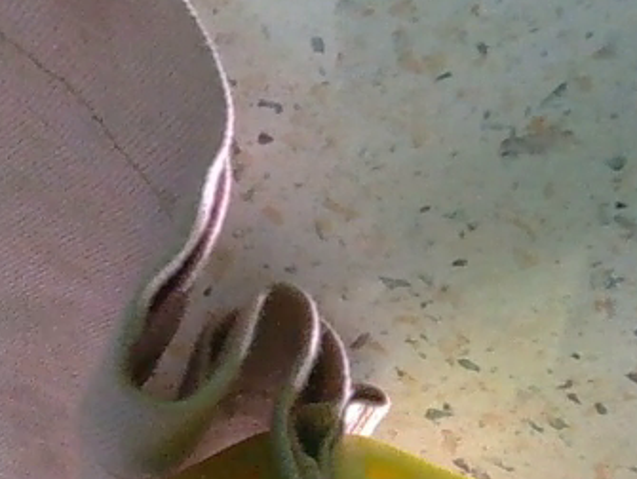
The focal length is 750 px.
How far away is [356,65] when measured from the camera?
0.078 meters

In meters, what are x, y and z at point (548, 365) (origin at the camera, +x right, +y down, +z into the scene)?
(0.027, 0.015, 0.090)

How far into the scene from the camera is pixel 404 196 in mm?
84

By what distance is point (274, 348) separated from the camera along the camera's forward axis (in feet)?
0.305

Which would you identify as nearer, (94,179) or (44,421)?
(94,179)

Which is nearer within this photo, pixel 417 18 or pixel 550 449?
pixel 417 18

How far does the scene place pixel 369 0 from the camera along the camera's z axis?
0.074 meters

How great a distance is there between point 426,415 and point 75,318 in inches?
1.88

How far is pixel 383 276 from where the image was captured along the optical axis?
3.53 inches

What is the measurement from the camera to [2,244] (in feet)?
0.310

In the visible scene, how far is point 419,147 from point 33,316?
2.24 inches

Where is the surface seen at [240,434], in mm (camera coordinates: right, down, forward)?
(-10, 24, 95)

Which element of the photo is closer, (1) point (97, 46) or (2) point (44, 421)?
(1) point (97, 46)

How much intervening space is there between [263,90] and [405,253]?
0.99 inches

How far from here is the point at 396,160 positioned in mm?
82

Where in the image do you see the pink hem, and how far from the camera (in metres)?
[269, 365], 0.093 metres

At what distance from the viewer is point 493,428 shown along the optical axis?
0.317ft
